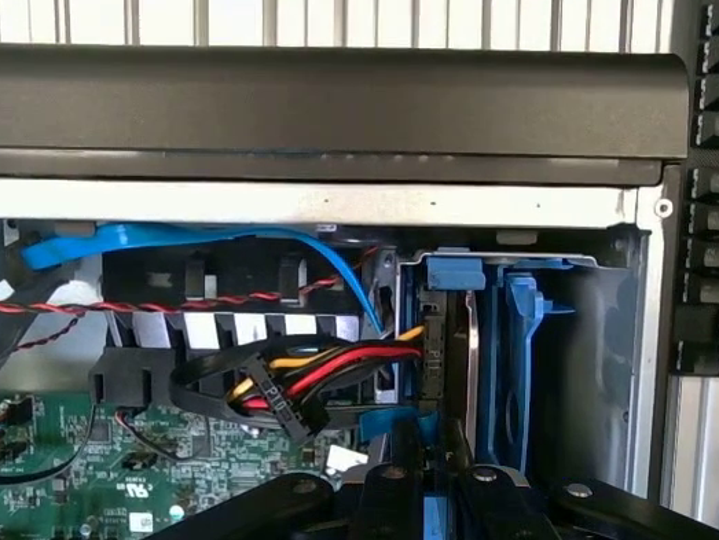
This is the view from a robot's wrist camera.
Q: I want the one farther from the camera, the surface at [689, 407] or the surface at [637, 342].
A: The surface at [689, 407]
Q: Depth to the surface at [198, 215], please.
A: Approx. 148 mm
Q: Does the gap between the lens and the surface at [447, 319] exceed 100 mm? Write 1 for yes and 0 for no.
A: 1
Q: How far is it from the surface at [474, 322] over to the surface at [7, 291]?
A: Approx. 155 mm
Q: depth of the surface at [7, 291]
A: Approx. 185 mm
Q: How far away does the surface at [8, 330] sit from the point where this was shot?
A: Approx. 175 mm
Q: In this picture, how far from the camera is the surface at [474, 322]?
A: Approx. 171 mm
